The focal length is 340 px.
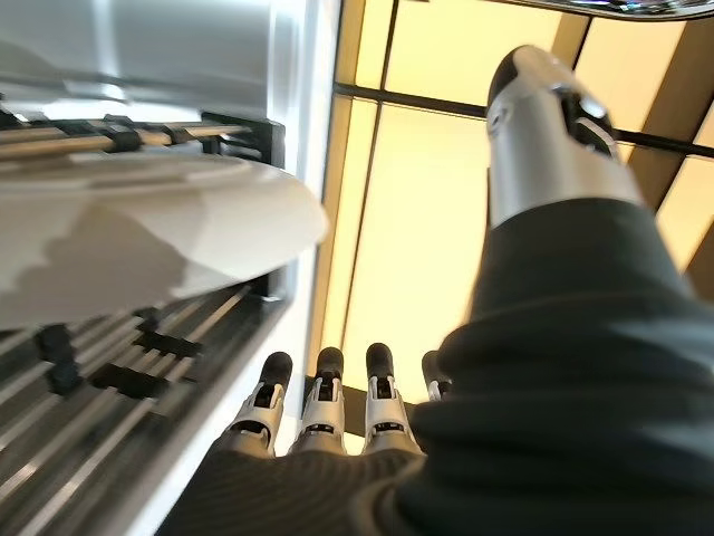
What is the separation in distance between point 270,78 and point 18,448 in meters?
0.340

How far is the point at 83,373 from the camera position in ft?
0.753

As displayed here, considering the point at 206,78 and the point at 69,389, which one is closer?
the point at 69,389

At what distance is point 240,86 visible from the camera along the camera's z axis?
0.336 metres

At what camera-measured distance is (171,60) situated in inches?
13.06

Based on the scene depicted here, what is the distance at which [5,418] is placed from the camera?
7.36 inches

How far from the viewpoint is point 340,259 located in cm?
58.2

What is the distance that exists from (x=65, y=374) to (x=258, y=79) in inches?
11.63

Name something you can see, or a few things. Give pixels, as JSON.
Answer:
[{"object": "plate", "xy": [135, 235]}]

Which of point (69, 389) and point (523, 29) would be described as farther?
point (523, 29)

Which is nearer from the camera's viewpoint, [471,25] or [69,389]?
[69,389]

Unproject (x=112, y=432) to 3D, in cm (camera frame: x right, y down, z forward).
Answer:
(-15.4, 10.1, 21.6)

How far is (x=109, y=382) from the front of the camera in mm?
235

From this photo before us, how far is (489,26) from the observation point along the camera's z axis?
0.421 m

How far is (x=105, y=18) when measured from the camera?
1.078 ft

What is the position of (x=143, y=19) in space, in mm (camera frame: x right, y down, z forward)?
(-202, -242, 325)

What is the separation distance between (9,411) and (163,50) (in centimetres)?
32.5

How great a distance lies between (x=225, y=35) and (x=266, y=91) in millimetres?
58
